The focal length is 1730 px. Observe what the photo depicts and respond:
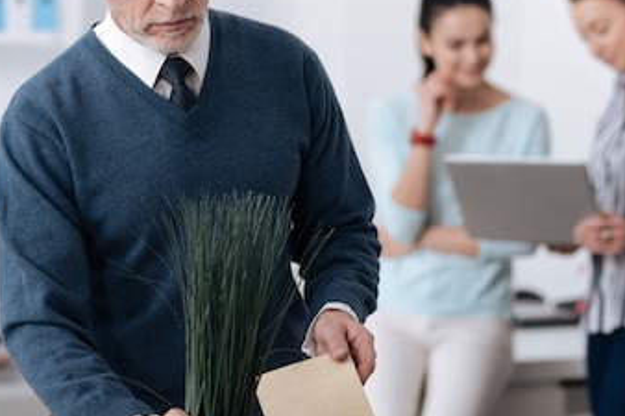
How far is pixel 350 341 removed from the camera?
5.98 feet

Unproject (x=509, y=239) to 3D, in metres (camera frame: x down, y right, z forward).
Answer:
(0.07, 0.42, 3.72)

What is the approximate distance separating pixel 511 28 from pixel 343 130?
403 centimetres

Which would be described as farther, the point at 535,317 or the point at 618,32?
the point at 535,317

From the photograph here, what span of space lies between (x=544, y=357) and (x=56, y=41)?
1.76 meters

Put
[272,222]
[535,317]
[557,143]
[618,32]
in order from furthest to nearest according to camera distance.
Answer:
[557,143]
[535,317]
[618,32]
[272,222]

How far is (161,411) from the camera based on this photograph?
6.42 feet

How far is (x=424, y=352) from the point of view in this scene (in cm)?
386

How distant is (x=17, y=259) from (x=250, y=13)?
4005mm

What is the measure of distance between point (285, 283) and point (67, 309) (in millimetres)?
260

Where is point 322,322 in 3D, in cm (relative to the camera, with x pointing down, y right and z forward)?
(12, 1, 186)

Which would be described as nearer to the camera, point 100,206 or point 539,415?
point 100,206

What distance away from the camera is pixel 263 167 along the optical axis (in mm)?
1975

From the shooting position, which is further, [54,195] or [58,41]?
[58,41]

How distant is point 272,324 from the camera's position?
1.92 m

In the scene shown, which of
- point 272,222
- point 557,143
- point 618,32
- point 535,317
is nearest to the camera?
point 272,222

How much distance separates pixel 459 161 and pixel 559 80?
7.74 ft

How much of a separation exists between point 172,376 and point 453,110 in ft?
6.88

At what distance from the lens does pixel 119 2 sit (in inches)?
74.9

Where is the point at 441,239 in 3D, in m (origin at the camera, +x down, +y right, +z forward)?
(0.07, 0.29, 3.85)

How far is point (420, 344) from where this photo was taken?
3848 millimetres

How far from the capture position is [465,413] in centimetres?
381

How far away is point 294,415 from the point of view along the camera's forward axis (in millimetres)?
1653
